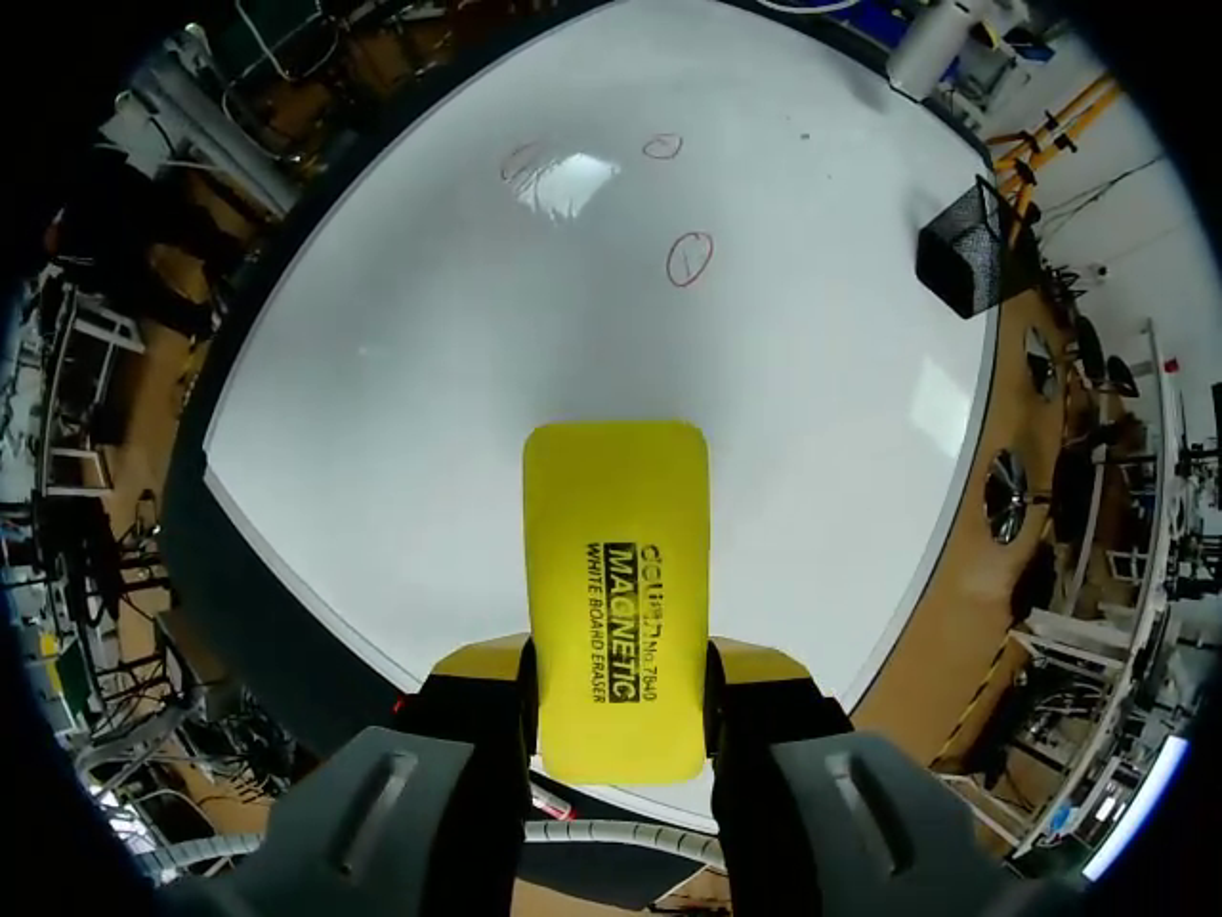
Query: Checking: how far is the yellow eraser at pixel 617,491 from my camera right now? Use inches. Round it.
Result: Somewhere near 4 in.
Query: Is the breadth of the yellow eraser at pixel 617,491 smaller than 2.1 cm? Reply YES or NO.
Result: NO
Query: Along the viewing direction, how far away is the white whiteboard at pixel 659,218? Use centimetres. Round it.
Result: Looks like 24 cm.
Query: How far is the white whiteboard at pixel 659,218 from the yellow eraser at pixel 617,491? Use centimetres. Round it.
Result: The distance is about 23 cm.
